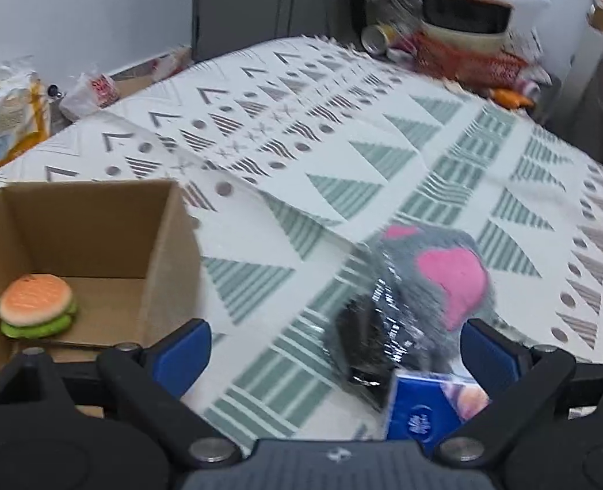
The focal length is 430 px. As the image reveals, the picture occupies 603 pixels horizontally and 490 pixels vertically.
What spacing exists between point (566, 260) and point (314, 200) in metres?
0.26

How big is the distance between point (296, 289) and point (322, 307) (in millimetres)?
27

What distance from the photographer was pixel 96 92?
3.980ft

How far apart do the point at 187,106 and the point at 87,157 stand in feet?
0.49

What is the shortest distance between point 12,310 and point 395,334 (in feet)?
0.84

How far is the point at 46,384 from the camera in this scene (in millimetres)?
75

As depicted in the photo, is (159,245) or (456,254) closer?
(159,245)

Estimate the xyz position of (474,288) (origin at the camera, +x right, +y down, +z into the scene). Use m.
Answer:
(0.107, 0.028, 0.252)

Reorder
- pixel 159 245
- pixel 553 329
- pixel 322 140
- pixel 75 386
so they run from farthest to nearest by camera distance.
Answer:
pixel 322 140 → pixel 553 329 → pixel 159 245 → pixel 75 386

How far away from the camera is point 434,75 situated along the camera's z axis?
2.121ft

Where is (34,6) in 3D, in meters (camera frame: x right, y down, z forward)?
(-0.839, -0.707, 0.971)

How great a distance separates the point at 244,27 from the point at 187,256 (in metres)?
1.39

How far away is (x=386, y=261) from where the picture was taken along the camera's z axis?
263 mm

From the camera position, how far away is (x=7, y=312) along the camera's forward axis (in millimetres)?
246

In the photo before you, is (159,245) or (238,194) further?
(238,194)

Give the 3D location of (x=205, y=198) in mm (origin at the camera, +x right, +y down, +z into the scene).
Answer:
(-91, -43, 396)

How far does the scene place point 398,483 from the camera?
0.05 metres

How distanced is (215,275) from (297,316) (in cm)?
7.7

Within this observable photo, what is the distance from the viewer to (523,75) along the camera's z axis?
810 mm

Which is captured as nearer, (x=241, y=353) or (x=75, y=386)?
(x=75, y=386)

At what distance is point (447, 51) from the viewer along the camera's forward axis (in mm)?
604

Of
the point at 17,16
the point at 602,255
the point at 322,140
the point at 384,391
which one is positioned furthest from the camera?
the point at 17,16

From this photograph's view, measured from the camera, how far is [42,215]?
28.1 centimetres
